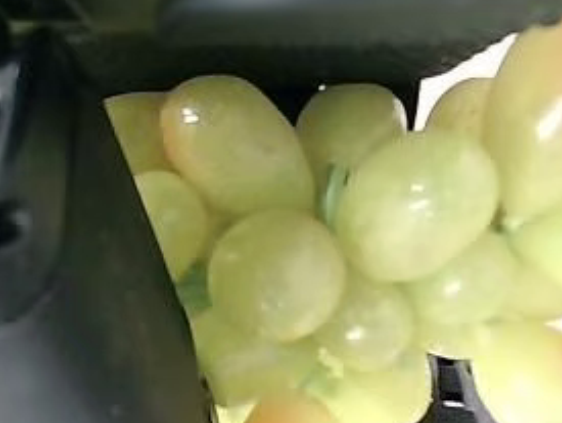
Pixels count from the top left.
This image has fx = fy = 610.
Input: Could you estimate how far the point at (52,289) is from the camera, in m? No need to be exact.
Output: 0.06
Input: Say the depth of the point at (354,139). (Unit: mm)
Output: 113
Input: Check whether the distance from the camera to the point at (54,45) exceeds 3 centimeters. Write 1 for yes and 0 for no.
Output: 1
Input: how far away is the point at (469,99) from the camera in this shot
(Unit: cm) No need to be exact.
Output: 12
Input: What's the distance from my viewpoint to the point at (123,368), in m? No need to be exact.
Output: 0.07
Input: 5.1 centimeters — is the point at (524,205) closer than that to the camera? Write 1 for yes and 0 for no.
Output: 0
